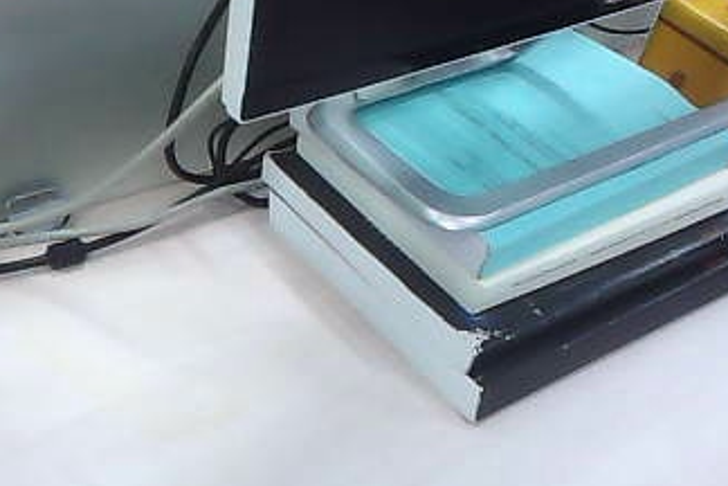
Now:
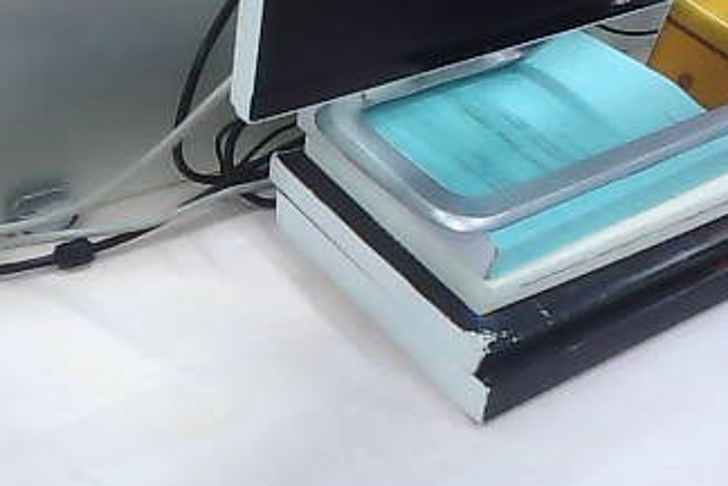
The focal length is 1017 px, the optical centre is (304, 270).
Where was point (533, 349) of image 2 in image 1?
[526, 348]
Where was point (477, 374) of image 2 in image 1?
[470, 373]
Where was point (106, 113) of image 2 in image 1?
[98, 113]
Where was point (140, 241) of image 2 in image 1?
[133, 241]
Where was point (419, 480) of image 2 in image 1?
[412, 479]
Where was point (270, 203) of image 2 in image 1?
[263, 203]
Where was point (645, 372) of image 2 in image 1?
[638, 370]
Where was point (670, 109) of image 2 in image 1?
[662, 107]
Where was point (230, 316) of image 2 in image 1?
[223, 315]
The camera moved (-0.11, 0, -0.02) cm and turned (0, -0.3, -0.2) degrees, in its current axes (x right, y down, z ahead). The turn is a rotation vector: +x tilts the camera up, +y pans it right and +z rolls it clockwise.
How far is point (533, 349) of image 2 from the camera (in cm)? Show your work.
Match in image 1: (526, 348)
Lens distortion: small
Without the rotation = (526, 348) rotated by (0, 0.3, 0.2) degrees = (531, 349)
Parallax in x = 531 - 533 = -2 px, too small to triangulate
Depth by eye ≈ 58.8 cm
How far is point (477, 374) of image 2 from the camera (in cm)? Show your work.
Match in image 1: (470, 373)
Lens distortion: small
Without the rotation = (470, 373) rotated by (0, 0.3, 0.2) degrees = (475, 374)
Parallax in x = 475 - 477 = -2 px, too small to triangulate
Depth by eye ≈ 57.0 cm
